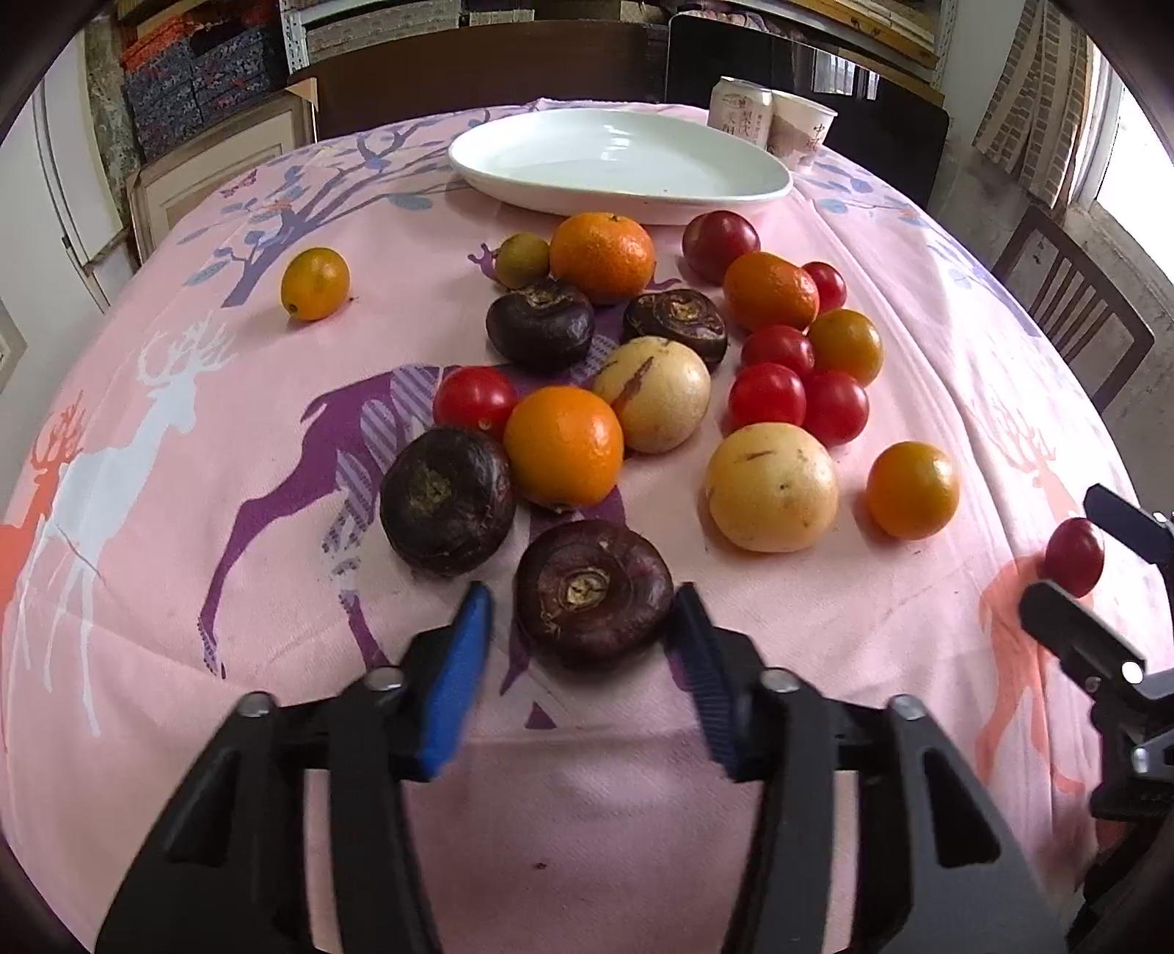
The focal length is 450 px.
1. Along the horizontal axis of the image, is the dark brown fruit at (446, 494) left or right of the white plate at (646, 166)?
left
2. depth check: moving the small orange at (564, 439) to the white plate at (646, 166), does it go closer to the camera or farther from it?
farther
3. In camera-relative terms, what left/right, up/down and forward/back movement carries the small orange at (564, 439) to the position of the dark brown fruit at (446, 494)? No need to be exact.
31 mm to the left, 15 mm down and 5 mm back
